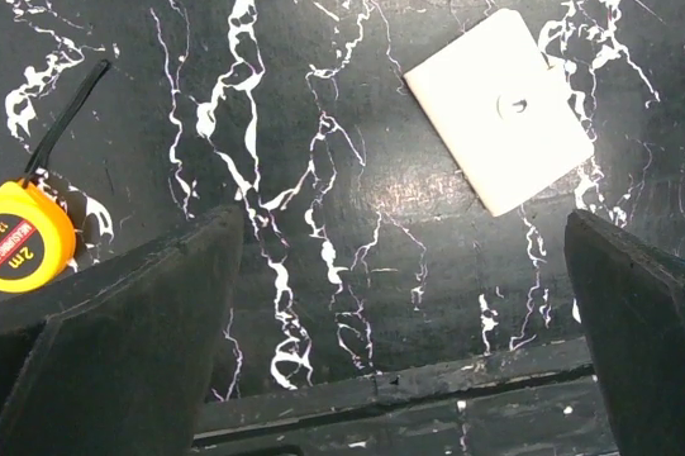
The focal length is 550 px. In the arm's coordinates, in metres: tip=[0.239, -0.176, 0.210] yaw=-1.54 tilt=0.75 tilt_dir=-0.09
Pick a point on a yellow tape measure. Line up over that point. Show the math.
Yellow tape measure: pixel (10, 243)
Where the gripper would land: (371, 144)
Offset right in the picture ~ -0.208 m
Offset up in the picture ~ -0.053 m
Picture right, in the arm's axes = (cos(yaw), sin(yaw)) = (cos(-1.54), sin(-1.54)) = (0.031, -1.000)
Picture up, in the arm's axes = (-sin(yaw), cos(yaw)) = (1.000, 0.031)
Move = offset right * picture right + offset up * picture up = -0.208 * (0.031, -1.000) + (-0.053) * (1.000, 0.031) = (-0.059, 0.206) m
Goal = tip + move = (0.239, -0.176) + (-0.059, 0.206) = (0.180, 0.030) m
Length of the move = sqrt((-0.059)**2 + 0.206**2) = 0.214 m
Already lined up (within 0.02 m)? 0.214 >= 0.02, so no
